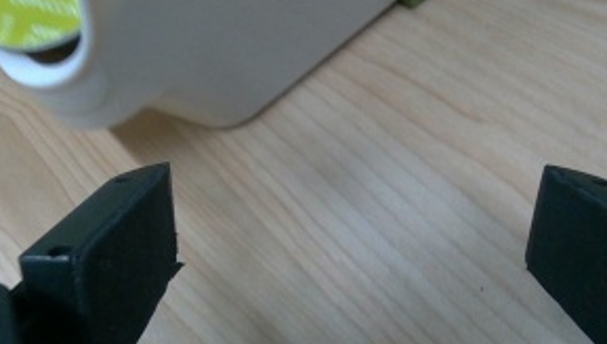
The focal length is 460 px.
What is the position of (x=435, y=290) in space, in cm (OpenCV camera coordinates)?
(3.7, 3.3, 12.8)

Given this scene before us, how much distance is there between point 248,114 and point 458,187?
0.07 meters

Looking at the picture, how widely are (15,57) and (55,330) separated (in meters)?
0.07

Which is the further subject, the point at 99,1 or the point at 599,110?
the point at 599,110

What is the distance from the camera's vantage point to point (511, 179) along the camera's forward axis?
0.482ft

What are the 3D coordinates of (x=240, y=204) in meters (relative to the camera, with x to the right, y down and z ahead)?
(-0.020, 0.010, 0.146)

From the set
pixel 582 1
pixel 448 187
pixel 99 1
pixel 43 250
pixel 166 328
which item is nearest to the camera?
pixel 43 250

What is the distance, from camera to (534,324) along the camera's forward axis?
12.2 centimetres

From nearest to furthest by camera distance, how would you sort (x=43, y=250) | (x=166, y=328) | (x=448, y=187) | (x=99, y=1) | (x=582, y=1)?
(x=43, y=250) → (x=99, y=1) → (x=166, y=328) → (x=448, y=187) → (x=582, y=1)

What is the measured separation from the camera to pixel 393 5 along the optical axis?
0.645 feet

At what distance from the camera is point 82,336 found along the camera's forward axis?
0.06m

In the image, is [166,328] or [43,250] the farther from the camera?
[166,328]

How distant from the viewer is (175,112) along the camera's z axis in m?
0.14

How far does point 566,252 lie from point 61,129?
0.16 m

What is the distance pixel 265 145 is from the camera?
158 millimetres

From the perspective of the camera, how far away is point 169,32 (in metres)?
0.11

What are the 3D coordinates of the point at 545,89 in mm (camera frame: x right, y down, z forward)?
(89, -31, 167)

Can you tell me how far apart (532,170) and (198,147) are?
112 mm

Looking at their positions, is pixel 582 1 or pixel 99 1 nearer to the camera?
pixel 99 1

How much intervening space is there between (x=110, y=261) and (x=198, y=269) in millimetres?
68

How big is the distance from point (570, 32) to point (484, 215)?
0.319ft

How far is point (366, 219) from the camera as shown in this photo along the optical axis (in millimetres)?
141

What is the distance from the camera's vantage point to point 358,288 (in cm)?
13.0
